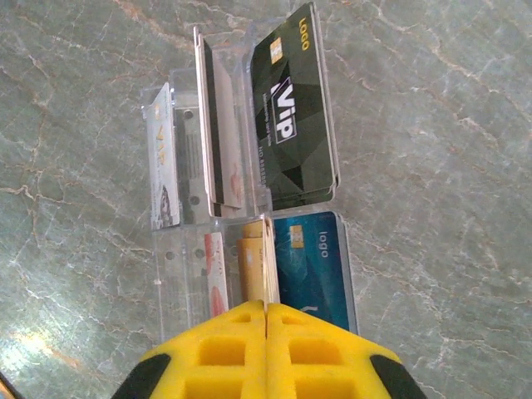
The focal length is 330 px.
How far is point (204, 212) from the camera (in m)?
0.226
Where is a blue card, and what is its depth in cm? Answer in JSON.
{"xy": [314, 280], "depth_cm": 14.8}
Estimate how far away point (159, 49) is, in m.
0.259
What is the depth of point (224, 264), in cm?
17.4
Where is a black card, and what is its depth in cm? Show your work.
Pixel: (288, 96)
Opposite edges: (281, 24), (300, 194)
Size in the image = √((300 - 281)² + (194 - 24)²) = 171 px
Actual size ≈ 8.6 cm
Distance from the camera = focal length × actual size / size in the image = 330 × 8.6 / 171 = 16.6 cm
